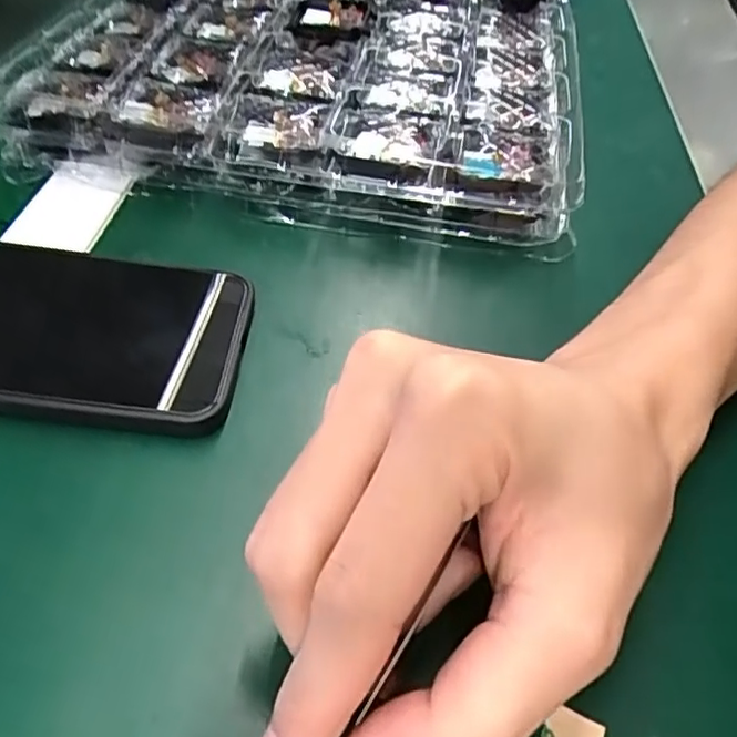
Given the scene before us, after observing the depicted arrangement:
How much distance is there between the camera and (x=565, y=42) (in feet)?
1.233

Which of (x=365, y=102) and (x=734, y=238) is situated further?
(x=365, y=102)

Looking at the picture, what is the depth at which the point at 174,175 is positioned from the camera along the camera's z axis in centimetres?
31.4

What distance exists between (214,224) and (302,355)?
0.094 metres

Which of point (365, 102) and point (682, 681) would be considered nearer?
point (682, 681)

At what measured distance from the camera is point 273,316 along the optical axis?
0.903 ft

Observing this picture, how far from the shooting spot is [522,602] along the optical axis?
0.151 metres

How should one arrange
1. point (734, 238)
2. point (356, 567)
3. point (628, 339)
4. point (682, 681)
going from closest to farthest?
point (356, 567)
point (682, 681)
point (628, 339)
point (734, 238)

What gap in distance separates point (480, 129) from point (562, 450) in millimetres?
217

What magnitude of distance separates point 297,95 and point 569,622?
0.283 meters

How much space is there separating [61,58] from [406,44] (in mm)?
193

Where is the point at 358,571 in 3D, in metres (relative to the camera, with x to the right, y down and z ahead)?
(-0.002, 0.042, 0.141)

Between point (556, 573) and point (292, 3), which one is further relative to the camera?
point (292, 3)

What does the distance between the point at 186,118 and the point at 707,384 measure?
0.252m

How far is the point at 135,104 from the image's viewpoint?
319 mm

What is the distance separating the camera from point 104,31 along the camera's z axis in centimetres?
38.0

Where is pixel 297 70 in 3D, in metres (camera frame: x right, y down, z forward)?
(-0.038, -0.161, 0.355)

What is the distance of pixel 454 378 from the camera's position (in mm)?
144

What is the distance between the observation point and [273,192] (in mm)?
314

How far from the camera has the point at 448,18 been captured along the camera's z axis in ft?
1.403

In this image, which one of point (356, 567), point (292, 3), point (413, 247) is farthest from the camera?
point (292, 3)

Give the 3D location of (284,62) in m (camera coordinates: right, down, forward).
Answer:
(-0.046, -0.168, 0.359)

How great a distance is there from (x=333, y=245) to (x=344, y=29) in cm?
14.2
